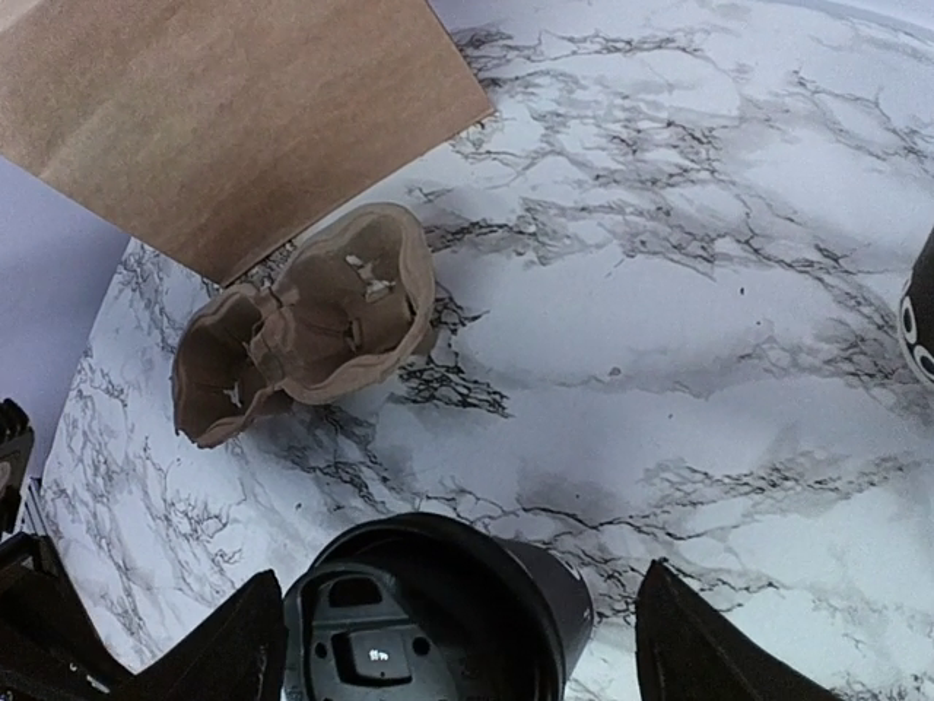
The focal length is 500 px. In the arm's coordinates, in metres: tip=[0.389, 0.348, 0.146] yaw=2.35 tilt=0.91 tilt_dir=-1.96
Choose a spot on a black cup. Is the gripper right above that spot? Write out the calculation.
Black cup: at (419, 606)
Where the gripper would land: (494, 592)
Offset right in the picture ≈ -0.014 m
Offset up in the picture ≈ -0.003 m
Picture right, in the arm's axes = (cos(yaw), sin(yaw)) = (cos(2.35), sin(2.35)) = (-0.703, 0.711)
Picture up, in the arm's axes = (-sin(yaw), cos(yaw)) = (-0.711, -0.703)
Move = offset right · picture right + offset up · picture up = -0.014 · (-0.703, 0.711) + (-0.003) · (-0.711, -0.703) = (0.012, -0.008) m
Target = tip + move = (0.389, 0.348) + (0.012, -0.008) = (0.401, 0.340) m
Distance to move = √(0.012² + (-0.008)²) = 0.014 m
Lined up (within 0.02 m)? 0.014 < 0.02, so yes
